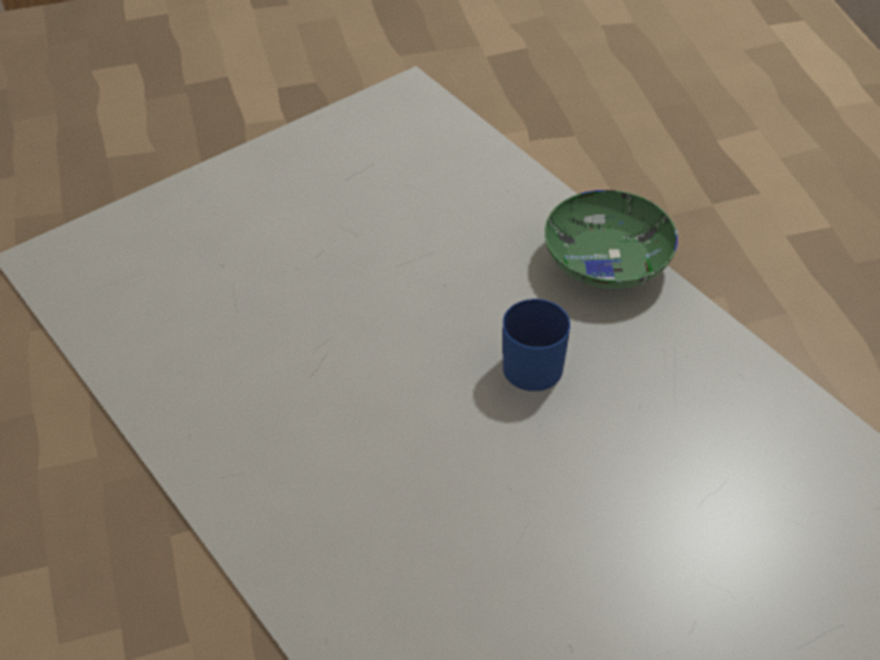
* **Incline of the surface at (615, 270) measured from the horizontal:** 0 deg
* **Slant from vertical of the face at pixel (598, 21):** 90 deg
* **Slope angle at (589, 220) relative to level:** 40 deg
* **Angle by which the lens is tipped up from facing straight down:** 42 deg
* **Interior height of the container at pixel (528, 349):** 4.0 cm
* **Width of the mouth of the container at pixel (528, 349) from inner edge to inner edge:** 4.1 cm
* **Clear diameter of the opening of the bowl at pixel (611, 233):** 8.9 cm
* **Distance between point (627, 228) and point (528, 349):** 16.8 cm
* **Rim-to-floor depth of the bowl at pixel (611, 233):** 2.2 cm
